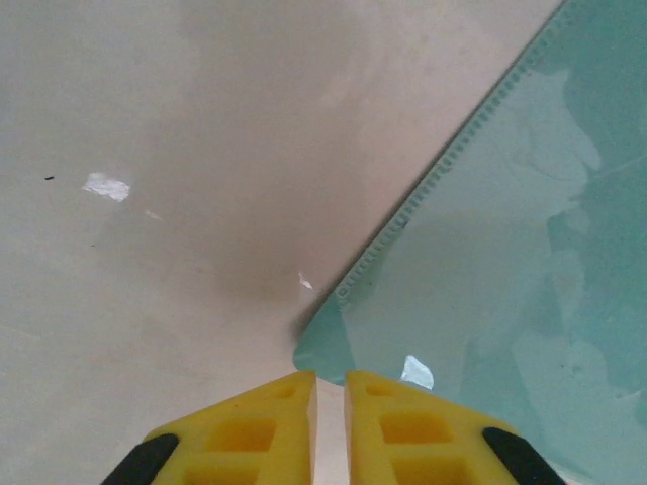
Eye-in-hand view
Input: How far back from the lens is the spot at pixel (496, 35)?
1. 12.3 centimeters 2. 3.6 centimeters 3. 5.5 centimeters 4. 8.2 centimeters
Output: 4. 8.2 centimeters
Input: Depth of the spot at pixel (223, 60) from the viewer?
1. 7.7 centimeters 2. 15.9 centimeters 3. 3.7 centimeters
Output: 1. 7.7 centimeters
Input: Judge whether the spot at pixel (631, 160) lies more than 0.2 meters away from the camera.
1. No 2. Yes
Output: 1. No
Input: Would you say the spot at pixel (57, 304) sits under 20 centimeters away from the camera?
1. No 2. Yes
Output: 2. Yes
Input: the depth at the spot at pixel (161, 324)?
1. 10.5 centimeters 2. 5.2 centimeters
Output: 1. 10.5 centimeters
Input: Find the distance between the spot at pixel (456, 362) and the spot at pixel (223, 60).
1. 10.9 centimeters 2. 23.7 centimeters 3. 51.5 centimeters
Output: 1. 10.9 centimeters
